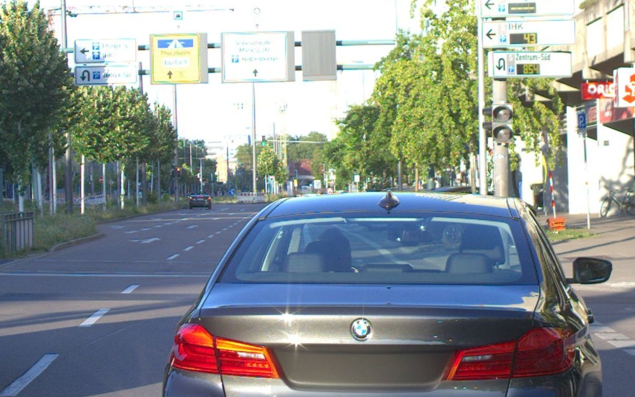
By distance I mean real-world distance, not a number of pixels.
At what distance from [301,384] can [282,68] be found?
61.9m

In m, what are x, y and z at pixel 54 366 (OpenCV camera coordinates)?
(-2.15, 1.37, 14.64)

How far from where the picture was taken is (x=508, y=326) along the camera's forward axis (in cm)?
663

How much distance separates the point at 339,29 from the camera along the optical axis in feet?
223

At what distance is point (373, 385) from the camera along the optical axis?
6.80 metres

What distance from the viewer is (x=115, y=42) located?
68070 mm

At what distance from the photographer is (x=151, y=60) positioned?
223 ft

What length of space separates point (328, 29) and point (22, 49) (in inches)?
656

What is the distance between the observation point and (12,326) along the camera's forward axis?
61.7 feet

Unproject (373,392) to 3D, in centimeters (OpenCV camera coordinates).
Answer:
(21, 72, 668)

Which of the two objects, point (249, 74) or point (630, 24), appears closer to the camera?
point (630, 24)

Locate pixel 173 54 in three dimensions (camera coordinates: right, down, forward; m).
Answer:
(-5.45, -5.42, 68.09)

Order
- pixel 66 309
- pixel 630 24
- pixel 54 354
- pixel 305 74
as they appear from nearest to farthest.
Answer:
1. pixel 54 354
2. pixel 66 309
3. pixel 630 24
4. pixel 305 74

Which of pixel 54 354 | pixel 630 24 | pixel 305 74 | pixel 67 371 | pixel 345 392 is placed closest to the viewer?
pixel 345 392

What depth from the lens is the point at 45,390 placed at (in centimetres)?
1294

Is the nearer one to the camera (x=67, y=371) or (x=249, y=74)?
(x=67, y=371)

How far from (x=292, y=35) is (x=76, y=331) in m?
50.7

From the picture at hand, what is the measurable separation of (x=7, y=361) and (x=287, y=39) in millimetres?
53527

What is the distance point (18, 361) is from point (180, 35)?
2111 inches

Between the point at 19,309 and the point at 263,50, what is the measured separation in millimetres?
47174

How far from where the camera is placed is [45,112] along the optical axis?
2166 inches

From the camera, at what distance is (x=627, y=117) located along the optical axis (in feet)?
198

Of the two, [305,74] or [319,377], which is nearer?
[319,377]
